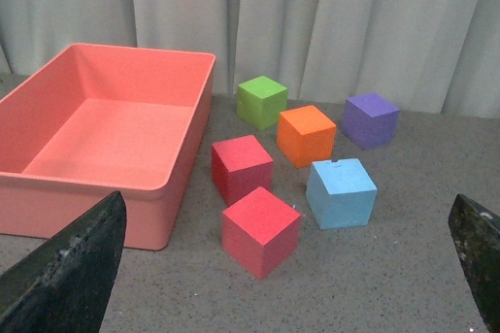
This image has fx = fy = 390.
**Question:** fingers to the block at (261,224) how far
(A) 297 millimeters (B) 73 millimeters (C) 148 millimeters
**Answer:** (A)

